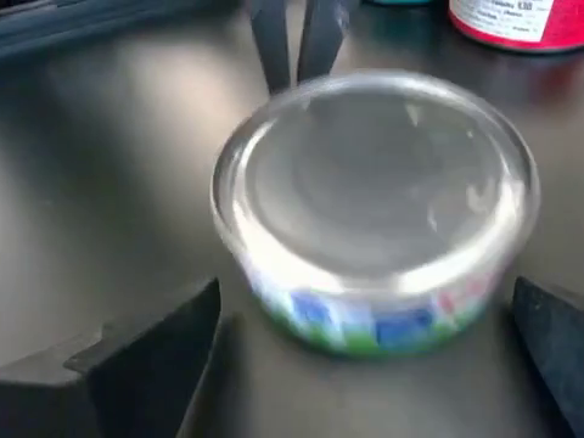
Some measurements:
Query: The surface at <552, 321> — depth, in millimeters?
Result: Depth: 84 mm.
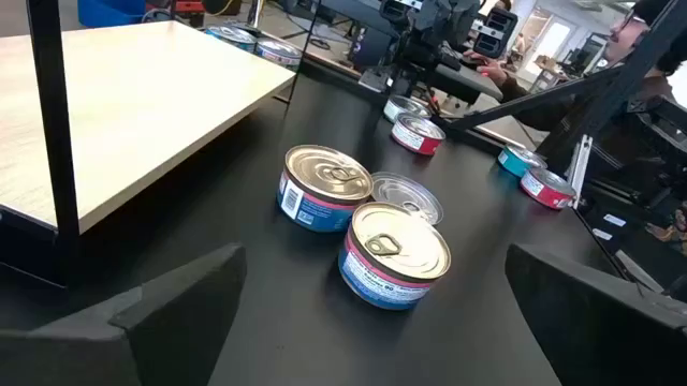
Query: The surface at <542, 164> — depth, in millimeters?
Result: Depth: 681 mm.
